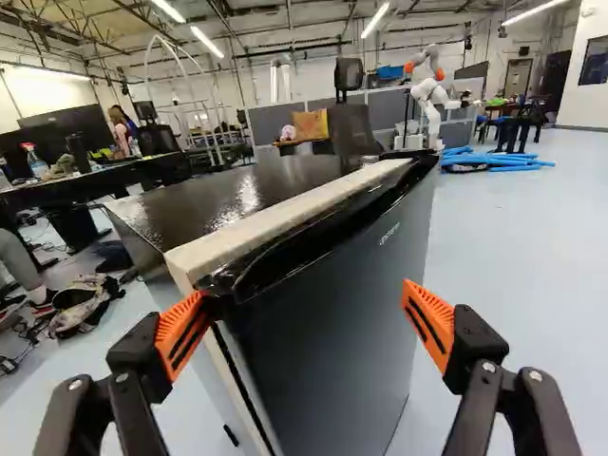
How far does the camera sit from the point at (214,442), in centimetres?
Approximately 72.8 centimetres.
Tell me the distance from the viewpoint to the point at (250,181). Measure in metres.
Approximately 0.387 metres.
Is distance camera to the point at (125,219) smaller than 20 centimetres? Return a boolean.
False
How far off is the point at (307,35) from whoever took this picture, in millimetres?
Approximately 6716 millimetres.
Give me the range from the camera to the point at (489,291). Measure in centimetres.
Approximately 116.9 centimetres.
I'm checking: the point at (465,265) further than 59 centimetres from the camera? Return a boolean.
True
